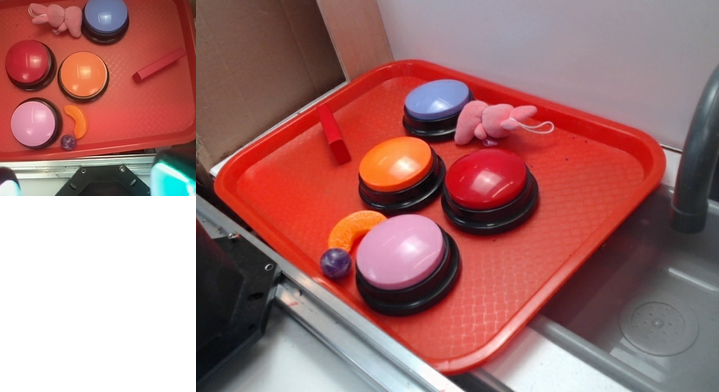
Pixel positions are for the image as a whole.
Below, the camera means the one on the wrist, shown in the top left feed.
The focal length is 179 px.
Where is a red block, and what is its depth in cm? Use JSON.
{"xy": [160, 65], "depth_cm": 29.1}
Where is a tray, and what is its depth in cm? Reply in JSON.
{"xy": [167, 117], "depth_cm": 31.3}
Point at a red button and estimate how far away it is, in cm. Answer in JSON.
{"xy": [29, 62], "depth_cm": 28.3}
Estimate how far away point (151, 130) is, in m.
0.312
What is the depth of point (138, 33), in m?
0.322
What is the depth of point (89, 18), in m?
0.288
